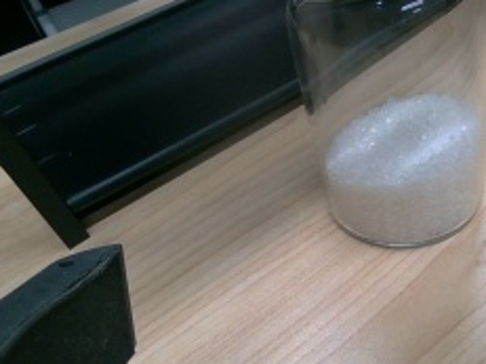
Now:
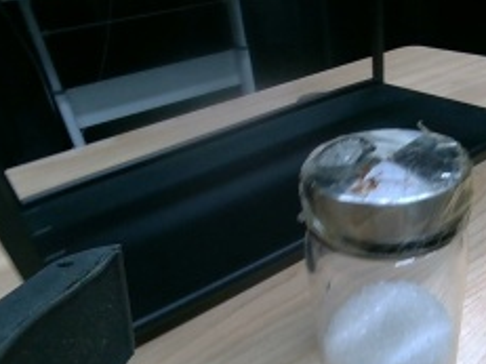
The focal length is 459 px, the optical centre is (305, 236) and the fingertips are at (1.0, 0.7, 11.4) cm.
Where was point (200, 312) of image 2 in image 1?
[190, 166]
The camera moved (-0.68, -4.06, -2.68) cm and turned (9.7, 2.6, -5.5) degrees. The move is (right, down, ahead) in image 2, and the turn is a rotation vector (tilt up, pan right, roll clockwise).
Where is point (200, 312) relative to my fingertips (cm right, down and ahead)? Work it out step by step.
In image 1: (190, 166)
Lens distortion: small
Corrected for the turn = (190, 166) rotated by (-9.7, -2.6, 5.5) degrees = (173, 232)
Shift in y = 232 - 312 = -80 px
Pixels from centre = 232 - 236 = -4 px
Depth = (focal length * move down - pixels from centre * move ahead) / shift = (459 * (-4.06) - (-4) * (-2.68)) / (-80) = (-1863.54 - 10.72) / (-80) = -1874.26 / (-80) = 23.4 cm
Right of the camera = (x - centre x) * depth / focal length = (200 - 305) * 23.4 / 459 = -5.4 cm
Down from the camera = (y - centre y) * depth / focal length = (312 - 236) * 23.4 / 459 = 3.9 cm
Offset = (right, down, depth) - fingertips = (-5.4, 3.9, 23.4) - (1.0, 0.7, 11.4) = (-6.4, 3.2, 12.0) cm
Would closing now pinch that exact spot? no
